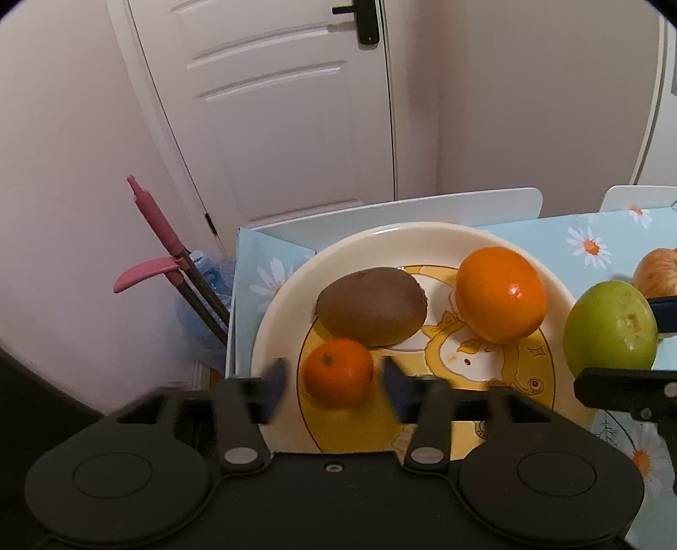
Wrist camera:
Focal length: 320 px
- Work out how far the spot at (x=460, y=48) is from the camera's viewpoint. (Unit: cm) Spell it out.
- Sixty-six centimetres.
- Figure out whether the spot at (x=524, y=302) or the spot at (x=68, y=287) is nearer the camera.
- The spot at (x=524, y=302).
- How far away does the spot at (x=71, y=369) sit from the point where this was shot, in cm? Spell it out.
- Forty-four centimetres.
- What's the as-the-crow-flies distance from the spot at (x=68, y=287) to the spot at (x=443, y=364), in cm? Spell it out.
- Sixty-eight centimetres.
- What's the z-distance of the spot at (x=122, y=215) from the camera, in cm? Spell it out.
- Seventy centimetres.
- Estimate how far from the lens the spot at (x=443, y=364) is. (Unit: cm) Spell it out.
- Eighteen centimetres.
- Depth of the spot at (x=344, y=351) from the viewer, in cm? Spell it out.
- Sixteen centimetres.
